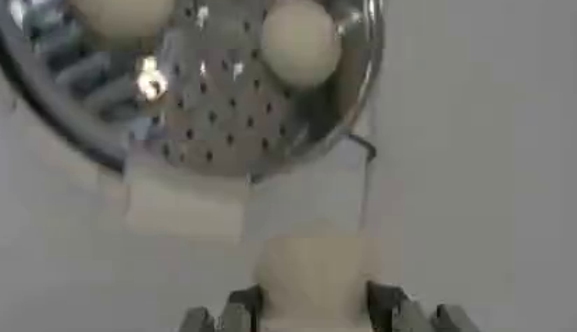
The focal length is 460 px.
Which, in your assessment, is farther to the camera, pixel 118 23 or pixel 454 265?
pixel 454 265

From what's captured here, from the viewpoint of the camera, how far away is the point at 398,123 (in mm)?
631

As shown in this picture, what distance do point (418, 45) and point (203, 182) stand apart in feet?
1.445

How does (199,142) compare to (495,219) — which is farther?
(495,219)

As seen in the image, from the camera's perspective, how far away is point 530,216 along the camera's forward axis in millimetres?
432

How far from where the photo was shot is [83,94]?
324mm

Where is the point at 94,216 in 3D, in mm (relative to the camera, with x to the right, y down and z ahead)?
(-193, 50, 453)

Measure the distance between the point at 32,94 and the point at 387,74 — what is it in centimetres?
50.2

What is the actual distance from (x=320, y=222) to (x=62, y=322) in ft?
1.022

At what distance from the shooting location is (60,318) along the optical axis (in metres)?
0.421

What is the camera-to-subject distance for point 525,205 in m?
0.440

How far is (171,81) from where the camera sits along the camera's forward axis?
14.25 inches

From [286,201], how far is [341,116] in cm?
22.1

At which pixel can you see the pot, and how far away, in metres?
[181,52], 0.370 metres

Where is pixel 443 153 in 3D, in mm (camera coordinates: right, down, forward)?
(186, -15, 548)

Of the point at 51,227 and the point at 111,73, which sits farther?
the point at 51,227

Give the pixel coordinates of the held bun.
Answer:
[311, 275]

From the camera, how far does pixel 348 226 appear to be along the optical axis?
60.9 cm

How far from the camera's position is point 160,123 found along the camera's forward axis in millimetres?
352
